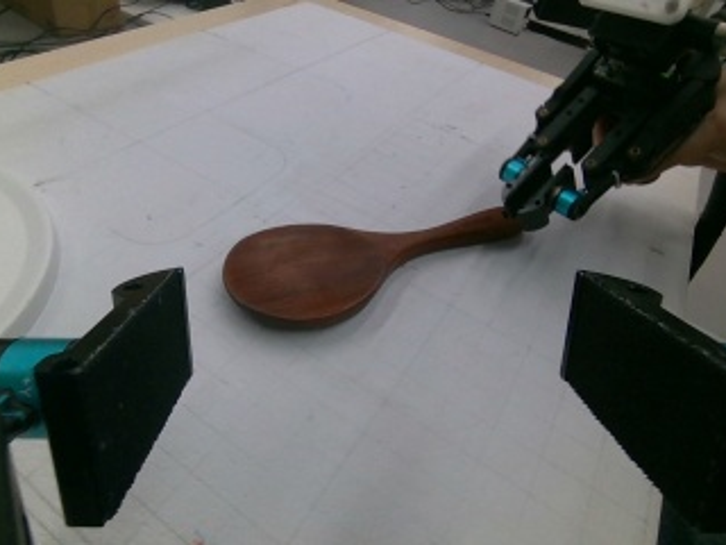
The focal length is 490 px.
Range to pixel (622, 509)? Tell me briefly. Pixel (622, 509) lies at roughly 8.7 inches from the camera.
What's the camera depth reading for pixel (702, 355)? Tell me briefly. Pixel (702, 355) is at a depth of 2.8 inches.
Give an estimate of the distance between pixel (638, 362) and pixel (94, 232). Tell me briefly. The real-world distance between pixel (638, 362) and pixel (94, 232) is approximately 11.1 inches.
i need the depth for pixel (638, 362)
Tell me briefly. The range from the camera to pixel (638, 362) is 3.3 inches.
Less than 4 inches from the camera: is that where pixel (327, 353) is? No
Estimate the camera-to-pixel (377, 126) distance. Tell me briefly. Pixel (377, 126) has a depth from the camera of 17.0 inches.
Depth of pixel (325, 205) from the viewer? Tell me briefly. Seen from the camera, pixel (325, 205) lies at a depth of 13.2 inches.
